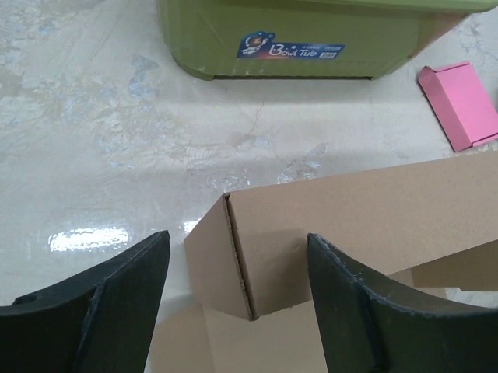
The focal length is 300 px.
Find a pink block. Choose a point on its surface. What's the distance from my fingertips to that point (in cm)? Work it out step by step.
Where the fingertips would meet: pixel (237, 239), depth ≈ 14.8 cm
Pink block: pixel (454, 89), depth ≈ 44.9 cm
Forward = object depth − fingertip depth = 44.9 − 14.8 = 30.1 cm
Right of the fingertips ≈ 30.8 cm
Down from the fingertips ≈ -17.3 cm
Distance = √(forward² + right² + down²) = √(30.1² + 30.8² + (-17.3)²) = 46.4 cm
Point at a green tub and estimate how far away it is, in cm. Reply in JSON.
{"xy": [216, 38], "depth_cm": 29.1}
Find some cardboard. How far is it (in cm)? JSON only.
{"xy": [401, 217], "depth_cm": 18.6}
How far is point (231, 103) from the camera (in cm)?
38.2
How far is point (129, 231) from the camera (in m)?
0.317
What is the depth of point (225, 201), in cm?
16.1
